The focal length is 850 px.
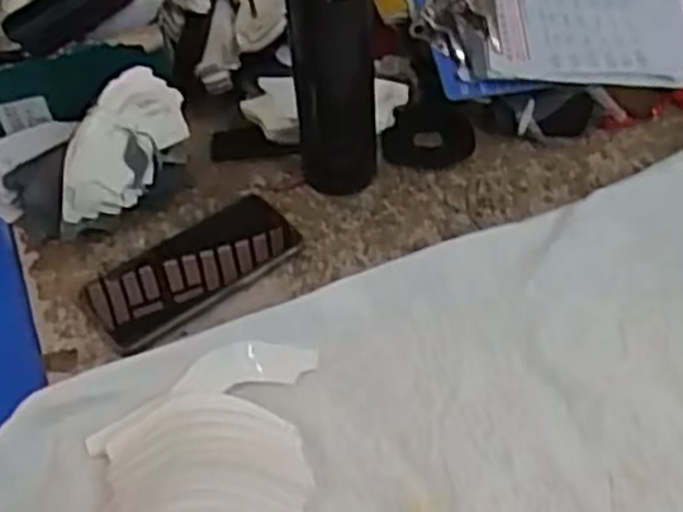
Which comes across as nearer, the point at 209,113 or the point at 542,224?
the point at 542,224

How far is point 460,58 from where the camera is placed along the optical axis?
0.74 meters

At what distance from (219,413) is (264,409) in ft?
0.10

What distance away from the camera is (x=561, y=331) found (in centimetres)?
60.9

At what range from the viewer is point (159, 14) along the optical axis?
0.73 meters

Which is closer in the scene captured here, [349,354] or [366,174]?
[349,354]

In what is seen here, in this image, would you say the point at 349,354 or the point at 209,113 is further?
the point at 209,113

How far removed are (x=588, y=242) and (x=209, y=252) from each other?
0.30 m

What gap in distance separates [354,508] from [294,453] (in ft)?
0.17

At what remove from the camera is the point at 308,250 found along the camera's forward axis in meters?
0.68

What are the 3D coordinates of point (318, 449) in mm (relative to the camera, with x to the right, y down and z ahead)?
(-14, 126, 562)

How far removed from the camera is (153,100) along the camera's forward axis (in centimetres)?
69.3

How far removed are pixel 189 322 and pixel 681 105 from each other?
486 mm

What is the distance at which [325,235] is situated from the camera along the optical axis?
0.70 metres

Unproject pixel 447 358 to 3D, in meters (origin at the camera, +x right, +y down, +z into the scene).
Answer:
(0.075, 0.072, 0.597)

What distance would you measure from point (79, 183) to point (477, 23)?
14.46 inches

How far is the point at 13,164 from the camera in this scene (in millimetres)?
713

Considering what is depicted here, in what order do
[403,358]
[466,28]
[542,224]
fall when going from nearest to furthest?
[403,358] < [542,224] < [466,28]

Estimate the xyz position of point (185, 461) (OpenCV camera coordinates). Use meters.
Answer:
(-0.094, 0.125, 0.532)

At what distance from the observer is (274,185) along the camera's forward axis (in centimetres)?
73.2

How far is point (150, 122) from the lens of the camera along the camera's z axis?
2.237 feet

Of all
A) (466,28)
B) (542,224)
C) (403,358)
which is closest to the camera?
(403,358)

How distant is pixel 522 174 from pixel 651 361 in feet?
0.68
